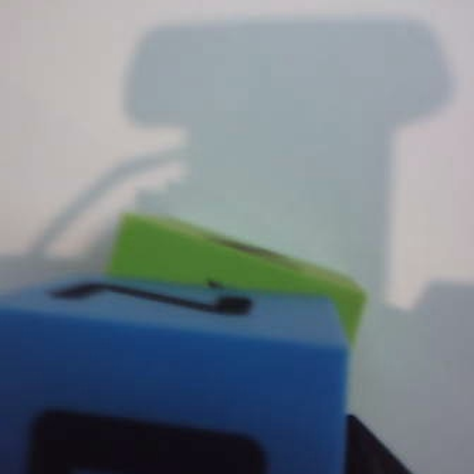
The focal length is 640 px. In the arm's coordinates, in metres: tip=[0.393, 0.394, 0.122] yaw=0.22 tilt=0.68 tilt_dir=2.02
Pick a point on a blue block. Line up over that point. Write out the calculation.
Blue block: pixel (145, 419)
Going straight down, the gripper lands at: (105, 439)
Gap right in the picture ~ 0.010 m
Gap up in the picture ~ 0.006 m
Picture right, in the arm's axes = (cos(yaw), sin(yaw)) = (cos(0.22), sin(0.22)) = (0.976, 0.218)
Picture up, in the arm's axes = (-sin(yaw), cos(yaw)) = (-0.218, 0.976)
Move = gap right * picture right + gap up * picture up = 0.010 * (0.976, 0.218) + 0.006 * (-0.218, 0.976) = (0.008, 0.008) m
New position = tip + move = (0.393, 0.394) + (0.008, 0.008) = (0.401, 0.402) m
Length of the move = sqrt(0.008**2 + 0.008**2) = 0.011 m
Lined up already (within 0.02 m)? 0.011 < 0.02, so yes
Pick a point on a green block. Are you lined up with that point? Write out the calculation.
Green block: pixel (243, 267)
Going straight down, the gripper lands at: (105, 439)
Gap right in the picture ~ 0.018 m
Gap up in the picture ~ 0.026 m
Picture right, in the arm's axes = (cos(yaw), sin(yaw)) = (cos(0.22), sin(0.22)) = (0.976, 0.218)
Picture up, in the arm's axes = (-sin(yaw), cos(yaw)) = (-0.218, 0.976)
Move = gap right * picture right + gap up * picture up = 0.018 * (0.976, 0.218) + 0.026 * (-0.218, 0.976) = (0.012, 0.029) m
New position = tip + move = (0.393, 0.394) + (0.012, 0.029) = (0.405, 0.423) m
Length of the move = sqrt(0.012**2 + 0.029**2) = 0.031 m
Lined up (within 0.02 m)? 0.031 >= 0.02, so no
